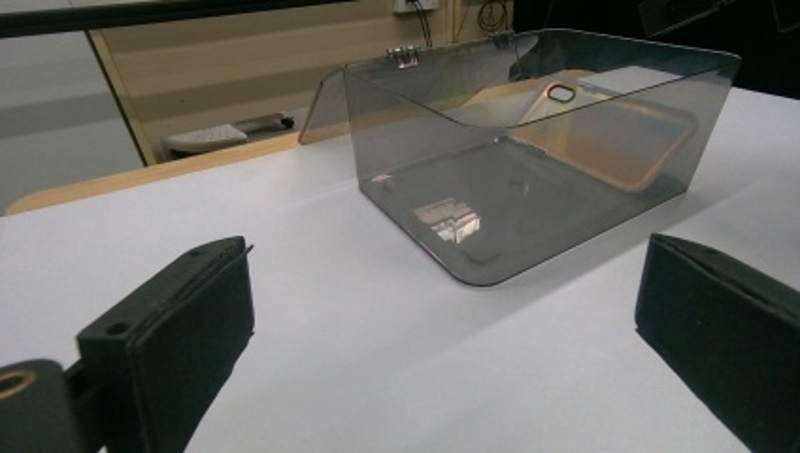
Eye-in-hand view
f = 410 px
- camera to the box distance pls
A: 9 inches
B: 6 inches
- A
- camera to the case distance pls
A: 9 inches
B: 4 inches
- A
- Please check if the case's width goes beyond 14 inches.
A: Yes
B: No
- B
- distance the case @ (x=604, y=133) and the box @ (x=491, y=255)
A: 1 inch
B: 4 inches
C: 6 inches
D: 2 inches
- B
